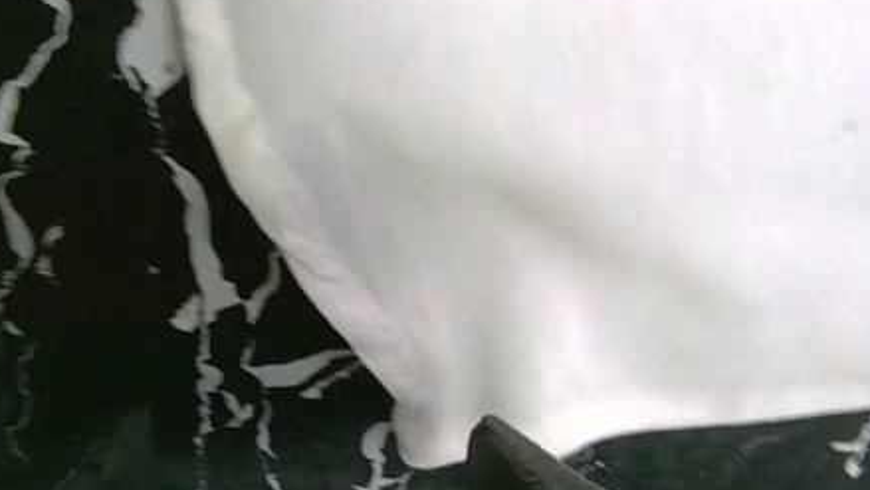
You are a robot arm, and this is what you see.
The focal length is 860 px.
Input: how far sideways is the white cloth at [688, 122] from the tool tip
Measure in m. Roughly is fine.
Output: Seen from the wrist camera, the white cloth at [688, 122] is offset from the fingertips by 0.06 meters right.
Input: Compute the distance along the gripper's forward axis from the finger tips to the white cloth at [688, 122]. Measure in m. Roughly is fine.
Output: Only counting the approach direction, the white cloth at [688, 122] is forward of the fingertip plane by 0.04 meters.
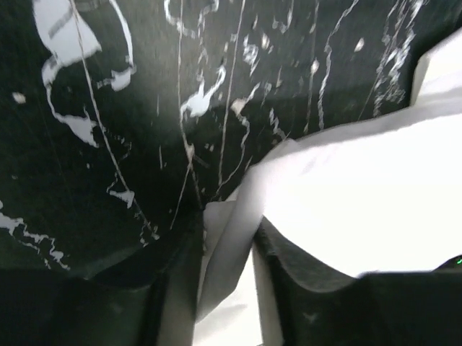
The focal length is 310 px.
Input: how far sideways is the white cloth at [407, 185] from the tool tip
Measure in m. Roughly is fine.
Output: Seen from the wrist camera, the white cloth at [407, 185] is offset from the fingertips by 0.13 meters right.
Input: Compute the distance along the gripper's forward axis from the finger tips to the white cloth at [407, 185]. Measure in m. Roughly is fine.
Output: Only counting the approach direction, the white cloth at [407, 185] is forward of the fingertip plane by 0.05 meters.
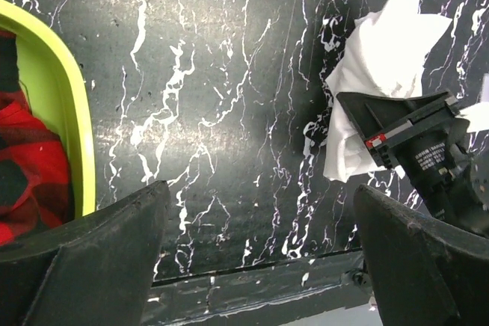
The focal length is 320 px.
Input: how far sideways is the cloth at [13, 188] from the tool tip
Measure in m. Roughly is fine.
Output: Seen from the wrist camera, the cloth at [13, 188] is offset from the fingertips by 0.16 meters left.
Input: Compute the distance along the gripper's forward axis from the finger tips to the cloth at [13, 188]. Measure in m. Roughly is fine.
Output: Only counting the approach direction, the cloth at [13, 188] is forward of the fingertip plane by 0.03 meters.
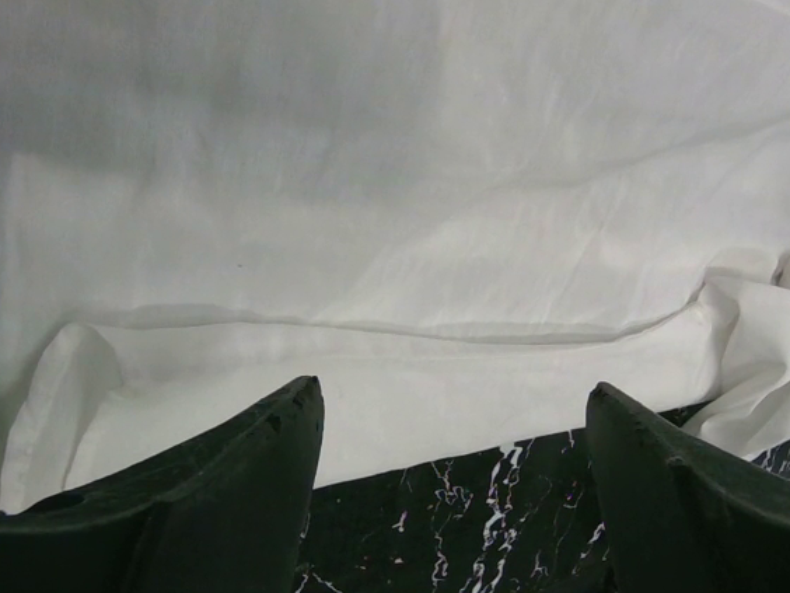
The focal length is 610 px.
Input: Compute the distance along the gripper's forward axis from the finger tips to the white cloth at [465, 192]. Measure in m. Roughly is fine.
Output: Only counting the approach direction, the white cloth at [465, 192] is forward of the fingertip plane by 0.12 meters.
